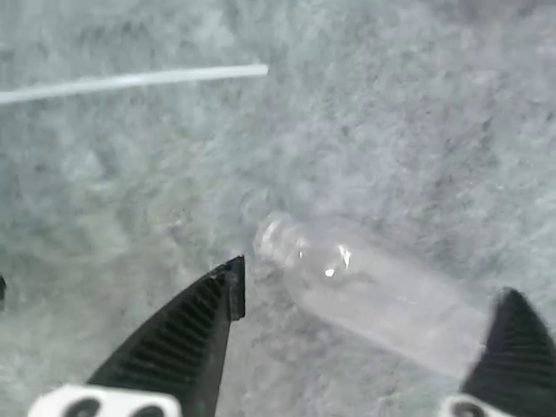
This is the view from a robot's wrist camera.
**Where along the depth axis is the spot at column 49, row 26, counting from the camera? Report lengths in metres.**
I'd say 0.133 metres.

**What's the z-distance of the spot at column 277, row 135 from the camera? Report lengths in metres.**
I'd estimate 0.156 metres.

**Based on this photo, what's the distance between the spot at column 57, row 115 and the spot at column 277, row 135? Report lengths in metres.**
Somewhere around 0.081 metres.

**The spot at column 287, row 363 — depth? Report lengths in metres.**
0.201 metres from the camera.

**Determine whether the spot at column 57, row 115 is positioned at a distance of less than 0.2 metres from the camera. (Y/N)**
Y.

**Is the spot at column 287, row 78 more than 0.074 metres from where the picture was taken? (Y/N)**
Y.

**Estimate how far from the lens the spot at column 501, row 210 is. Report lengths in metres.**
I'd say 0.180 metres.

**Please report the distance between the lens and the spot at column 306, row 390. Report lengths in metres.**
I'd estimate 0.210 metres.

